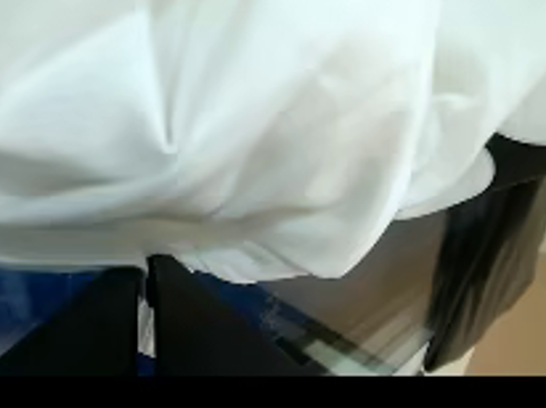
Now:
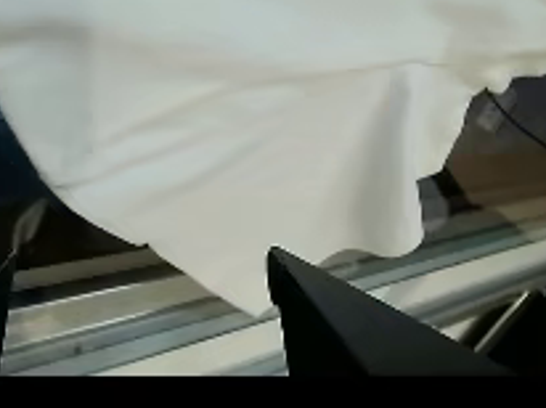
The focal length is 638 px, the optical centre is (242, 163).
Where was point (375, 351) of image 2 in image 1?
on the gripper
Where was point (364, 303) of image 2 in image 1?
on the gripper
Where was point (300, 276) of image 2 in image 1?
on the gripper
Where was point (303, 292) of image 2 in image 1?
on the gripper
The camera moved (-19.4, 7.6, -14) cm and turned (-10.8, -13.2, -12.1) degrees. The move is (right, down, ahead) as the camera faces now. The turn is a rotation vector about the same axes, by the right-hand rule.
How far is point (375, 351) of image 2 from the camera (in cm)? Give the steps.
Same point in image 1: it moves with the camera, so can't triangulate
Depth: about 10.9 cm
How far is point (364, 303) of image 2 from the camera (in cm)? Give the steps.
Same point in image 1: it moves with the camera, so can't triangulate
Depth: about 12.9 cm
